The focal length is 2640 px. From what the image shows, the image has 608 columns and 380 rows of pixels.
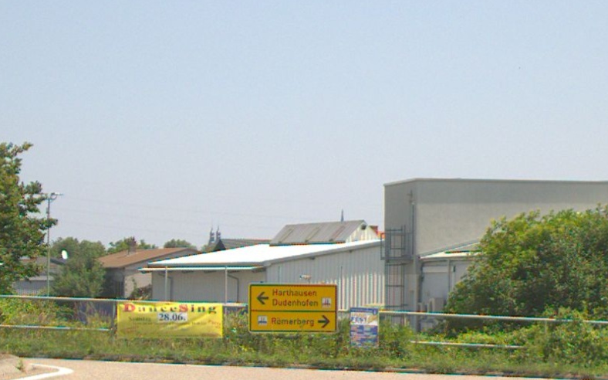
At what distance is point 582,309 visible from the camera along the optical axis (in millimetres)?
55010

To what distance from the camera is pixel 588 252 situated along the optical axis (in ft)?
217

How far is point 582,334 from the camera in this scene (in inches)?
2150

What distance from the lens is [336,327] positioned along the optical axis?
53.9 m

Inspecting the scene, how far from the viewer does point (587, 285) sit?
6548cm

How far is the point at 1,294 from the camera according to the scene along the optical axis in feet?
179

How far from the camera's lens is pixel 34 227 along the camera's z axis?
55.9 metres

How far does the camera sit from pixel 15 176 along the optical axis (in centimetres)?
5557

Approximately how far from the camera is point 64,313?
176 ft

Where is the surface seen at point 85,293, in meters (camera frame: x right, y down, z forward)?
(-4.40, 2.08, 53.17)
